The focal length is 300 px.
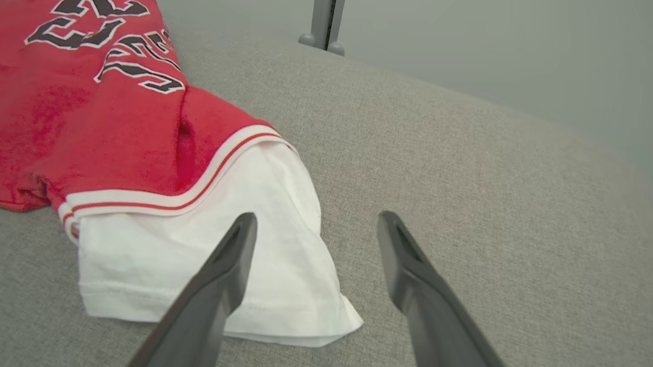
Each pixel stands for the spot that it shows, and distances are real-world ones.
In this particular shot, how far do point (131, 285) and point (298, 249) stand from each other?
0.076 meters

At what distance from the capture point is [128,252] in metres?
0.129

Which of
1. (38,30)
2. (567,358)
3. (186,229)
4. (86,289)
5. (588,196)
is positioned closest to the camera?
(86,289)

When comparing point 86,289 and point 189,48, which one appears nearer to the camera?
point 86,289

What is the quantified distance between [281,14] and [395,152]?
58.4 cm

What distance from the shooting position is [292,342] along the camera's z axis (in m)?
0.155

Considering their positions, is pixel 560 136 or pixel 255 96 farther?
pixel 560 136

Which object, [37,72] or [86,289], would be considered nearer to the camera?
[86,289]

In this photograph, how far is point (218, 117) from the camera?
0.189m

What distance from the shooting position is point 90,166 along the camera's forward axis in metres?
0.144

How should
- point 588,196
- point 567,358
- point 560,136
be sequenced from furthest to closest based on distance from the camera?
point 560,136, point 588,196, point 567,358

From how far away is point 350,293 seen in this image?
176 mm

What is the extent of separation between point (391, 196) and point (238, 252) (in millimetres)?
161

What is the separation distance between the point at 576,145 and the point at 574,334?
0.850ft

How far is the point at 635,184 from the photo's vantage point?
334 millimetres

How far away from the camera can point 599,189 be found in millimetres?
304

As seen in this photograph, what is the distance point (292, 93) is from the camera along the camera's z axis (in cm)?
29.2

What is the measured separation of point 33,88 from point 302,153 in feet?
0.620

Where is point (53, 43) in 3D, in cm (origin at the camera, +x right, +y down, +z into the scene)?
(-20.7, -10.6, 20.5)

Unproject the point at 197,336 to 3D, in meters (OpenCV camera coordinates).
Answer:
(-0.027, 0.032, 0.063)

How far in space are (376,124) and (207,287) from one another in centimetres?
23.9

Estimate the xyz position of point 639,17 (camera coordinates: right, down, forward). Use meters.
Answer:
(0.547, -0.288, 0.508)

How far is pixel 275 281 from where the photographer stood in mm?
150
